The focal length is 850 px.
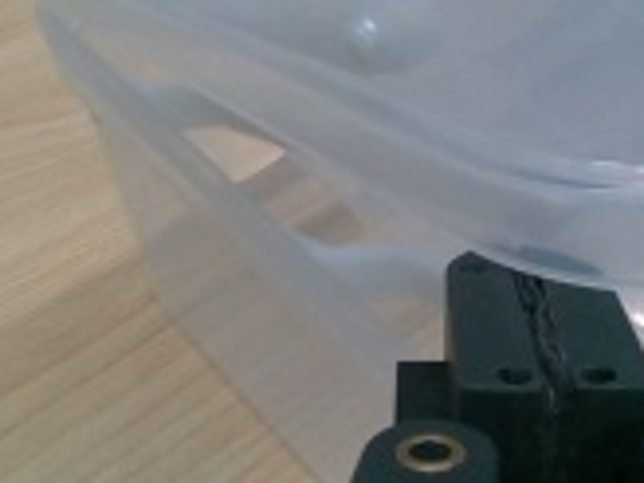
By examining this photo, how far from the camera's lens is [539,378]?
81mm

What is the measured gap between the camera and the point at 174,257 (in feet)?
0.823

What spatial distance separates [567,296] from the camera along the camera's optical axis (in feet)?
0.317

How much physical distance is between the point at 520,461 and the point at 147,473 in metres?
0.171

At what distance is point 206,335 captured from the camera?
250 millimetres

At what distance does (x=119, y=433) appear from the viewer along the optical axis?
0.239 metres

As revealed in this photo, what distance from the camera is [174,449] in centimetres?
23.6

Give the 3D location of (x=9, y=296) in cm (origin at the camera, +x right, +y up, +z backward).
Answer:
(-9.3, -1.7, -26.8)

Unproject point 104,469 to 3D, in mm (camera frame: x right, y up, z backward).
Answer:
(-57, -61, -233)

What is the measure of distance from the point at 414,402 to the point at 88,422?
0.564 feet

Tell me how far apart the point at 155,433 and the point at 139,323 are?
0.123 ft

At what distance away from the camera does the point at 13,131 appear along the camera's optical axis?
12.26 inches

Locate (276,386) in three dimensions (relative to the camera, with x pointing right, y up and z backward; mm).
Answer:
(-11, -39, -231)

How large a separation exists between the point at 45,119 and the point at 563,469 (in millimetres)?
273

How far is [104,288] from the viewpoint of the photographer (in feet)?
0.887

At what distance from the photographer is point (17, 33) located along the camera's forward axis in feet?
1.132
